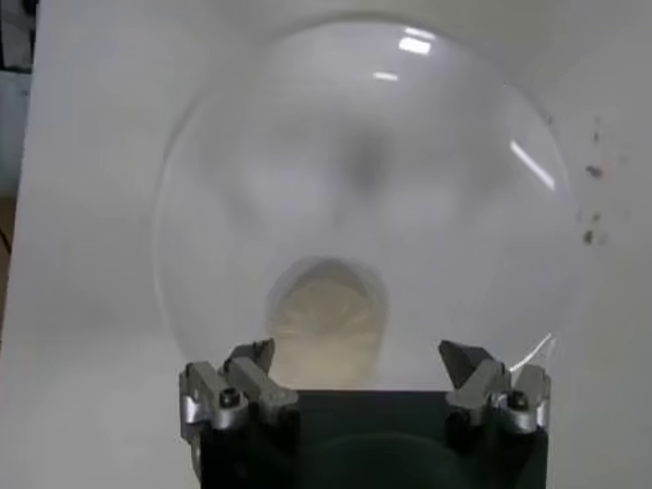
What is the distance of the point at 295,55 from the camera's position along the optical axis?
1.081 ft

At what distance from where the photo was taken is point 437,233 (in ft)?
1.13

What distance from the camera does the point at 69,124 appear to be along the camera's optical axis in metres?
0.32

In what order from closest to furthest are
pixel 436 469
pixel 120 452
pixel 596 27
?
1. pixel 436 469
2. pixel 120 452
3. pixel 596 27

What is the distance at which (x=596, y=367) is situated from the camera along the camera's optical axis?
0.36 m

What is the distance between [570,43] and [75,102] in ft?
1.31

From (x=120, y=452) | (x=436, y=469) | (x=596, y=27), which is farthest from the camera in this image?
(x=596, y=27)

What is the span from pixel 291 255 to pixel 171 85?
0.511ft

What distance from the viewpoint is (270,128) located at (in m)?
0.33

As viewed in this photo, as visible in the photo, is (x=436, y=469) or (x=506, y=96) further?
(x=506, y=96)

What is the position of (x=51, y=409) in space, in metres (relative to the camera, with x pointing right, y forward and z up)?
(-0.197, 0.314, -0.118)

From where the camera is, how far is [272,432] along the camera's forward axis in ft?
0.47

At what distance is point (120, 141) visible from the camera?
0.32 metres

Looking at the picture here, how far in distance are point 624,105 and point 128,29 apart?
0.41 metres

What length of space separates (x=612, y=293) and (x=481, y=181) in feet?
0.50

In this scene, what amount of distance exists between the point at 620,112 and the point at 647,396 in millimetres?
247

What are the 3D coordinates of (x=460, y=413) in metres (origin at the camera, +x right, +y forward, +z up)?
(0.047, 0.149, -0.059)

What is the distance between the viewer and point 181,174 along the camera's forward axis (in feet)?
1.03

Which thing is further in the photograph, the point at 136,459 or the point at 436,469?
the point at 136,459

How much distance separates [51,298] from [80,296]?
2.0 cm

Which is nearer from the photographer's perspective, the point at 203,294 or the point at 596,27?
the point at 203,294

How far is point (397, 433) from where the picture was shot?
0.463 feet

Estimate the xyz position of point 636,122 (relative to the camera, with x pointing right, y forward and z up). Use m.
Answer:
(0.271, 0.369, 0.106)
